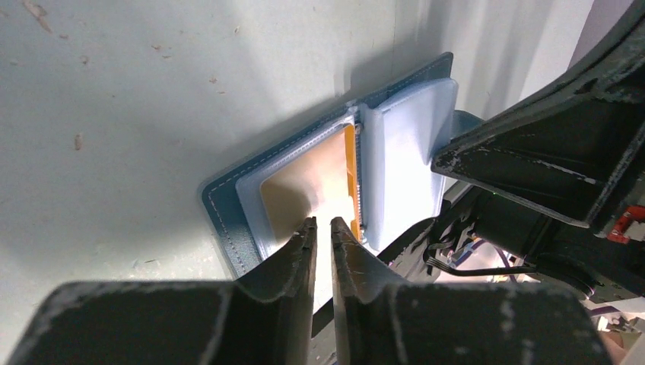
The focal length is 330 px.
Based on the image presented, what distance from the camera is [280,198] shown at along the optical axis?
134 mm

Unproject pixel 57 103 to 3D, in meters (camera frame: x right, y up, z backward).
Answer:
(-0.063, 0.019, -0.076)

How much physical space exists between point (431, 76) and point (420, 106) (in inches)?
1.35

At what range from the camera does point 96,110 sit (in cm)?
8.2

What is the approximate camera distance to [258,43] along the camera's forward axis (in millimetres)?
107

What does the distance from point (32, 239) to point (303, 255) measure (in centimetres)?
7.1

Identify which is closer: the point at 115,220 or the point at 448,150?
the point at 115,220

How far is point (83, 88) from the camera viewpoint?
0.257 ft

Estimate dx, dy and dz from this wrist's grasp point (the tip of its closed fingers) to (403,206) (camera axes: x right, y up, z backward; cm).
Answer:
(5.0, 0.5, -5.2)

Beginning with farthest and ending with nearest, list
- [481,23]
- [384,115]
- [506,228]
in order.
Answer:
1. [506,228]
2. [481,23]
3. [384,115]

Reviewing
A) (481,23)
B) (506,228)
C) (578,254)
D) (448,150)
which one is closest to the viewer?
(448,150)

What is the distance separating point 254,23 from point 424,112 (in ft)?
0.34

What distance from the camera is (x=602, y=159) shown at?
0.15 meters

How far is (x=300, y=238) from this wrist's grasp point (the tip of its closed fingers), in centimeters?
3.5

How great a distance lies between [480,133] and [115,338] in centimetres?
18.1

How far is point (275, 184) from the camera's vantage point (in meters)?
0.13

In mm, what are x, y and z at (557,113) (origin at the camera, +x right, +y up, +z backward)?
(109, 32, -151)

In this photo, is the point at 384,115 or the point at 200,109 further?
the point at 384,115

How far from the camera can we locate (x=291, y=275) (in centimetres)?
8.2

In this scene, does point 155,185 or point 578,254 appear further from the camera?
point 578,254

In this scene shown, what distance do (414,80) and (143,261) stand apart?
0.15 m

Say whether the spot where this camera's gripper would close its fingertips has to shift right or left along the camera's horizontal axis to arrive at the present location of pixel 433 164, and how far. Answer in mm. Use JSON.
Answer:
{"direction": "right", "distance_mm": 66}

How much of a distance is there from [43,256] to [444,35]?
20.6cm

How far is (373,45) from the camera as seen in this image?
0.483ft

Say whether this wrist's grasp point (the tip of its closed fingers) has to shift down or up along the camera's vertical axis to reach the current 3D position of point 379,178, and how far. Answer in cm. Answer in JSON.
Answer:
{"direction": "up", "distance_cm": 2.2}

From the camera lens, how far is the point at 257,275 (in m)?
0.08

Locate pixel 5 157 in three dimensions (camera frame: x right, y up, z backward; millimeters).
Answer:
(-72, 6, -73)
